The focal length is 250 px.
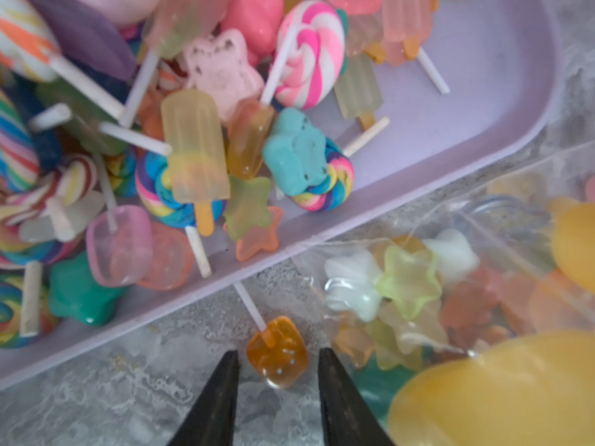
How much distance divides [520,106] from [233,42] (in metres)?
0.112

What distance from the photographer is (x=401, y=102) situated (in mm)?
102

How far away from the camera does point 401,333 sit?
0.085m

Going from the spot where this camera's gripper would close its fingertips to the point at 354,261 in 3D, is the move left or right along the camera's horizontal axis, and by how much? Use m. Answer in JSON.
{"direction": "right", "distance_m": 0.027}

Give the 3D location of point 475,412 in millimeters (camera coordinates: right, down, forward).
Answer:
(45, 45, 67)

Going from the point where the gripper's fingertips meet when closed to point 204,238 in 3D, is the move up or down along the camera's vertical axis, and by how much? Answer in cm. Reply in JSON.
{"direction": "up", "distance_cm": 4.4}

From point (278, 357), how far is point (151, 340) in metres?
0.049

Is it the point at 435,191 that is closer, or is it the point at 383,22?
the point at 383,22

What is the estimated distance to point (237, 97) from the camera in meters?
0.069

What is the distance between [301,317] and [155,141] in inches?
3.05

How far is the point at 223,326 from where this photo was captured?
0.316ft

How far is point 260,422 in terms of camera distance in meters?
0.099

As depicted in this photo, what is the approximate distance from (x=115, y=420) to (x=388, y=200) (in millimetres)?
127

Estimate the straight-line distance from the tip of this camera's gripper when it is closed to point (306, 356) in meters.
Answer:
0.010

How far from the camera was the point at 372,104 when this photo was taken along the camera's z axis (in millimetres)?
96

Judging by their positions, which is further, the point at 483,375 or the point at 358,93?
the point at 358,93

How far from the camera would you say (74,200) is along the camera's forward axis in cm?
6.4

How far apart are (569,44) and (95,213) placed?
0.642ft

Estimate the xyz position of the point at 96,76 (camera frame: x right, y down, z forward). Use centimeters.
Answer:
(-4.9, -3.3, 5.7)

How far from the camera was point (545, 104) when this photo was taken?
0.098 metres

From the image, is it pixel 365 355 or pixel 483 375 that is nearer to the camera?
pixel 483 375

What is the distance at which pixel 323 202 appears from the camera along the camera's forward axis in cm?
9.0

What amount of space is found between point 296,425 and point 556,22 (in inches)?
6.80

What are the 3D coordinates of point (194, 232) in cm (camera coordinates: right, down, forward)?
(-3.3, 0.3, 7.8)

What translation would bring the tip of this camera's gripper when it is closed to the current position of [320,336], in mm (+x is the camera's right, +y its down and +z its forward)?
(16, -6, 7)
